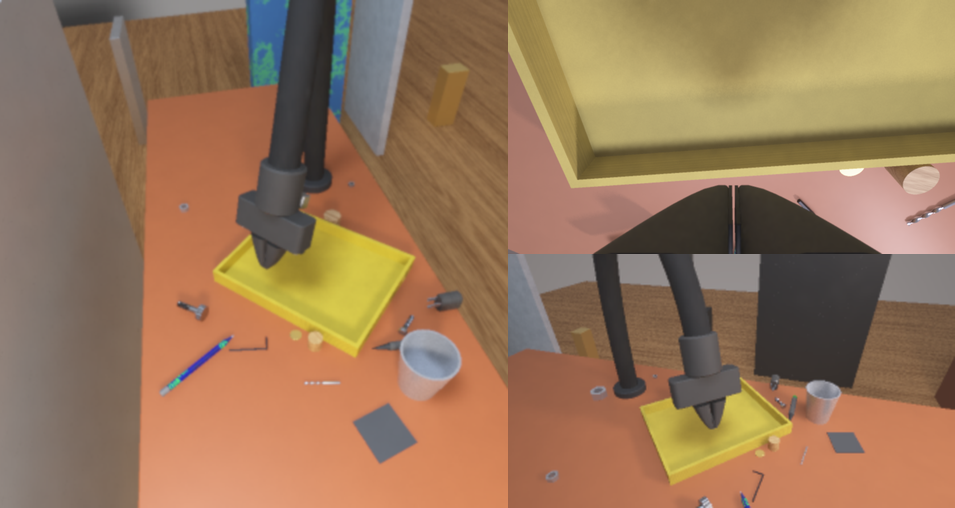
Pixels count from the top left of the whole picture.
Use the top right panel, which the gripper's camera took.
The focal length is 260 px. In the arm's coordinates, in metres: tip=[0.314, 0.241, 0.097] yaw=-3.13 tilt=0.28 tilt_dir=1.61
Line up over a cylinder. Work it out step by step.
Cylinder: pixel (914, 177)
Going straight down, the gripper lands at: (731, 121)
Gap right in the image ~ 0.123 m
Gap up in the image ~ -0.032 m
Image right, in the arm's axes = (cos(yaw), sin(yaw)) = (cos(-3.13), sin(-3.13)) = (-1.000, -0.012)
Image up, in the arm's axes = (-sin(yaw), cos(yaw)) = (0.012, -1.000)
Move = gap right * image right + gap up * image up = 0.123 * (-1.000, -0.012) + (-0.032) * (0.012, -1.000) = (-0.123, 0.031) m
New position = tip + move = (0.314, 0.241) + (-0.123, 0.031) = (0.191, 0.272) m
Length of the move = sqrt((-0.123)**2 + 0.031**2) = 0.127 m
Lined up before moving (within 0.02 m)? 0.127 >= 0.02, so no
